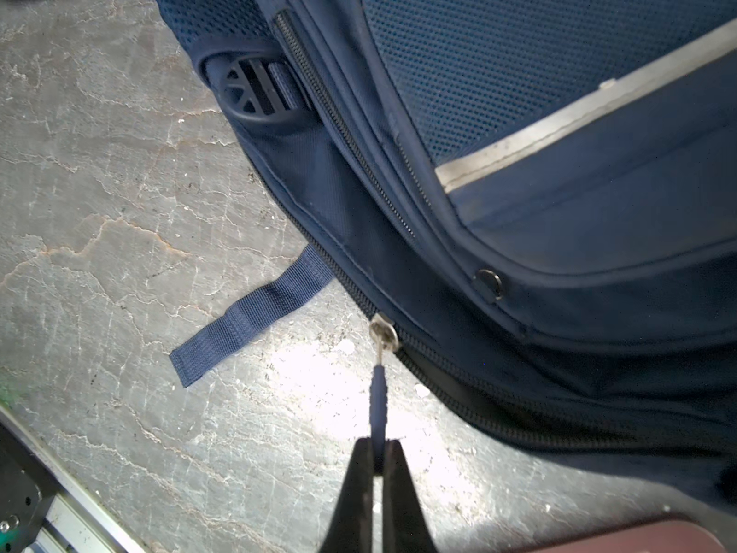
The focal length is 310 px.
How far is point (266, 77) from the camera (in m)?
0.143
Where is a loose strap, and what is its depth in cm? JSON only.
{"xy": [246, 315], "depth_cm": 20.6}
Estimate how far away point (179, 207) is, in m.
0.221
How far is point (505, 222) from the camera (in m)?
0.112
